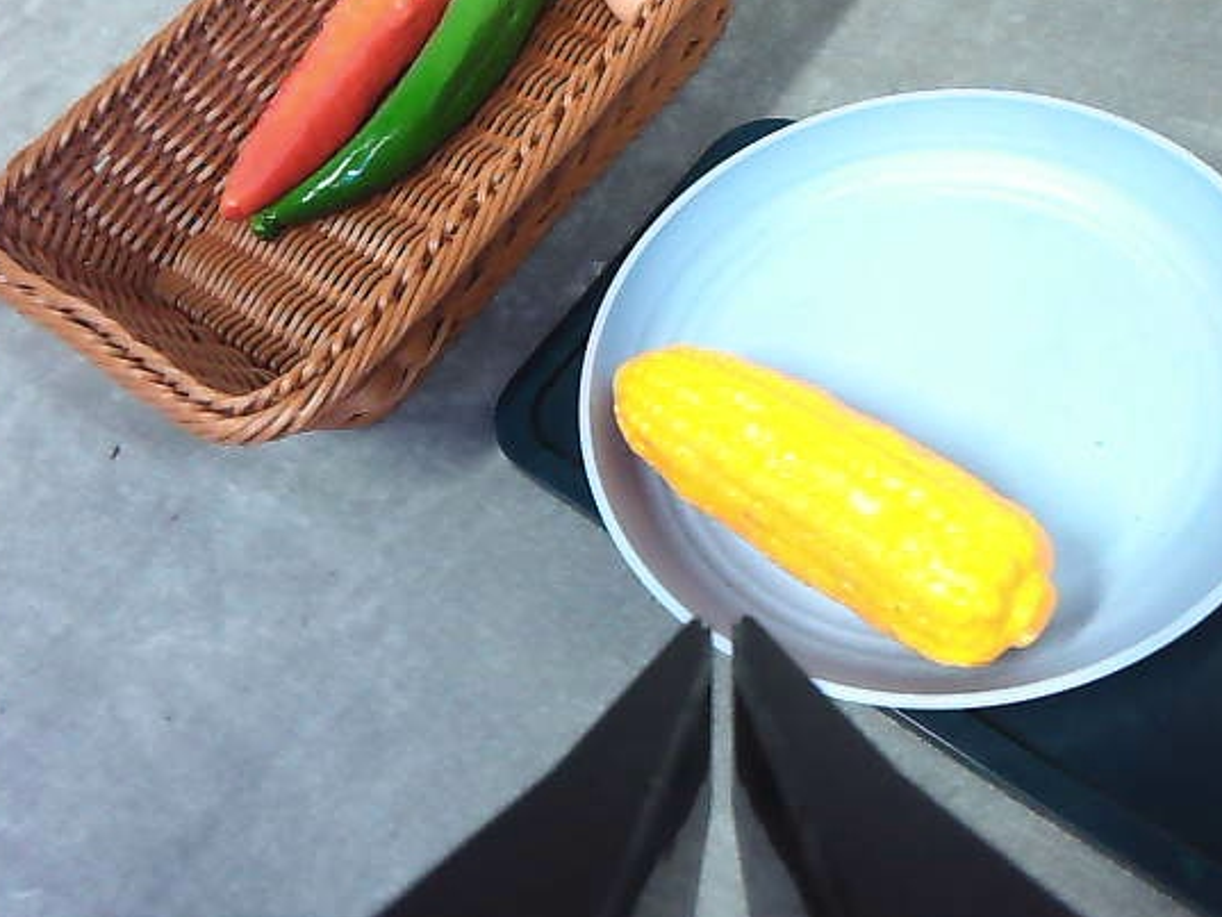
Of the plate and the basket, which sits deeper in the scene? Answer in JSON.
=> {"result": "basket"}
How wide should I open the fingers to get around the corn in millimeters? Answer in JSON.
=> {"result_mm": 45}
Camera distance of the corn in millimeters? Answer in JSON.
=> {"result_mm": 242}
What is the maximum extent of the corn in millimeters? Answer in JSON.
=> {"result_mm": 130}
